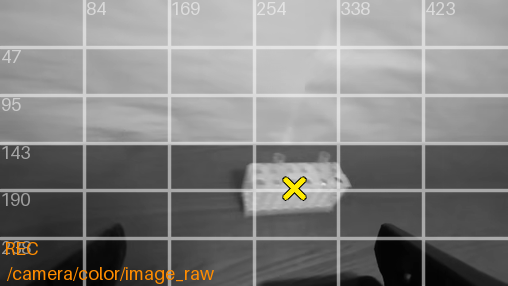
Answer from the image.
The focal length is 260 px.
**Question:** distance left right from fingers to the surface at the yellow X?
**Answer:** right: 59 mm

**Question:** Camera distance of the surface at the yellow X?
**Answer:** 442 mm

